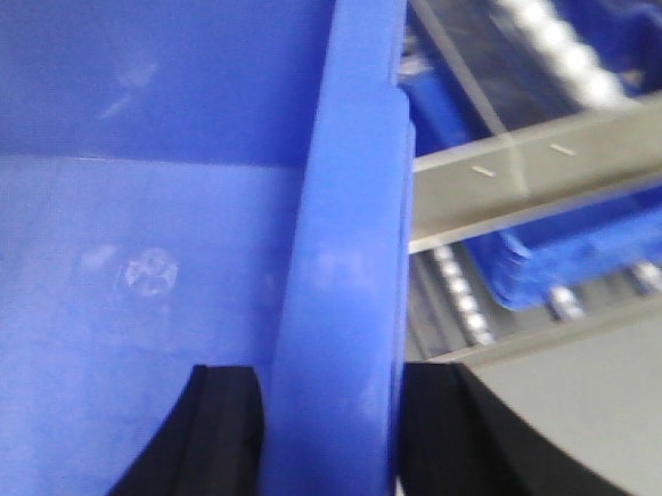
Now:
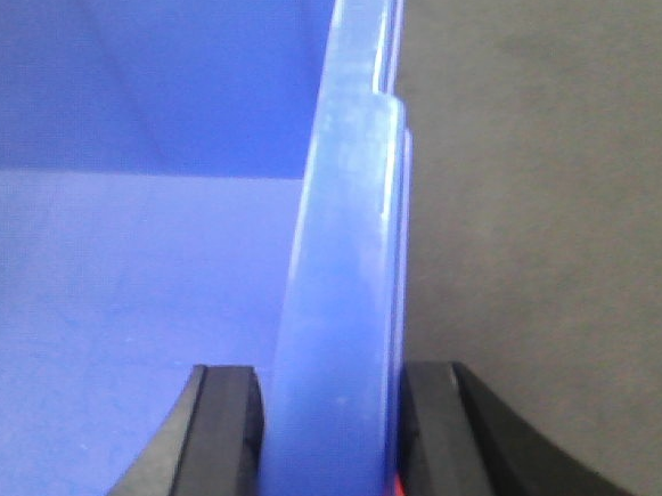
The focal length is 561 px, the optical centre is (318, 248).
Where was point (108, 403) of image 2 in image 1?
[106, 408]
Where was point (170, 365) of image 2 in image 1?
[168, 370]
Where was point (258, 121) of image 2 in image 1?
[255, 122]
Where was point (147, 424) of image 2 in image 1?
[145, 430]
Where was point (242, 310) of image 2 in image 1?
[240, 314]
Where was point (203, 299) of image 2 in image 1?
[201, 302]
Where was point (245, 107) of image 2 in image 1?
[242, 109]
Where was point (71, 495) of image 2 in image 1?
out of view
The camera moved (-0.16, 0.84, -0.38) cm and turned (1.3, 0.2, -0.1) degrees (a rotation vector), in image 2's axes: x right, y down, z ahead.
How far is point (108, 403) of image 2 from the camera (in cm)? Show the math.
Same point in image 1: (106, 408)
Lens distortion: small
With the camera's turn undone = (106, 408) rotated by (-1.3, -0.2, 0.1) degrees = (102, 422)
Shift in y = 422 - 403 = 19 px
Pixels from centre = 422 - 248 = 174 px
Depth = (focal length · move down - pixels from centre · move ahead) / shift = (561 · 0.84 - 174 · (-0.38)) / 19 = (471.24 - (-66.12)) / 19 = 537.36 / 19 = 28.3 cm
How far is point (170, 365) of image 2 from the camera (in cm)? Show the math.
Same point in image 1: (168, 370)
Lens distortion: small
With the camera's turn undone = (168, 370) rotated by (-1.3, -0.2, 0.1) degrees = (165, 383)
Shift in y = 383 - 365 = 18 px
Pixels from centre = 383 - 248 = 135 px
Depth = (focal length · move down - pixels from centre · move ahead) / shift = (561 · 0.84 - 135 · (-0.38)) / 18 = (471.24 - (-51.3)) / 18 = 522.54 / 18 = 29.0 cm
